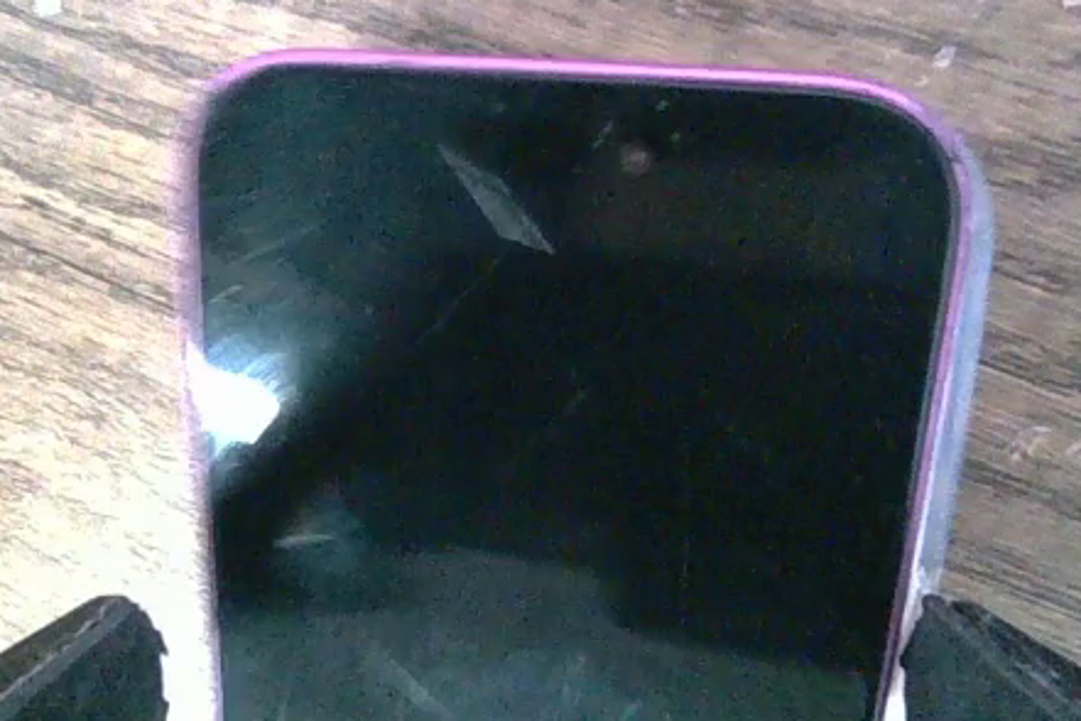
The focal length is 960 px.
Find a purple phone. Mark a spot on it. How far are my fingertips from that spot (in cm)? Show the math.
Where the fingertips would meet: pixel (533, 659), depth ≈ 9.5 cm
Purple phone: pixel (584, 361), depth ≈ 9.3 cm
Forward = object depth - fingertip depth = 9.3 - 9.5 = -0.2 cm
Right of the fingertips ≈ 0.5 cm
Down from the fingertips ≈ -3.0 cm
Straight-line distance = √(forward² + right² + down²) = √((-0.2)² + 0.5² + (-3.0)²) = 3.0 cm
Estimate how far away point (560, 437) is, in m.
0.095
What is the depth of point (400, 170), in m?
0.096
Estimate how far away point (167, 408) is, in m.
0.131
